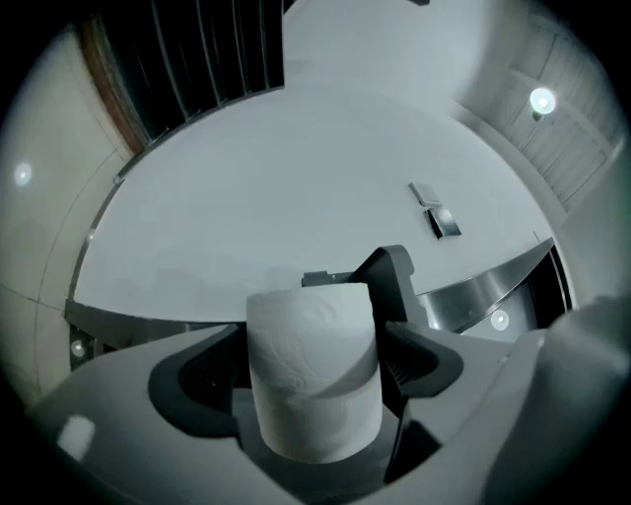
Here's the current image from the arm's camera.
1. What's the distance from my viewpoint to the surface at (382, 137)? In centimetres, please. Number only.
49.2
2. What's the distance from my viewpoint to the surface at (184, 288)? In centimetres, please. Number only.
21.8
3. Along the viewing direction, how far away is the surface at (245, 121)? In centimetres, please. Number only.
51.4
4. Camera distance of the surface at (278, 145)? In centimetres, please. Number only.
41.3
5. Depth of the surface at (271, 214) from the viewer? In centimetres, please. Number only.
29.5
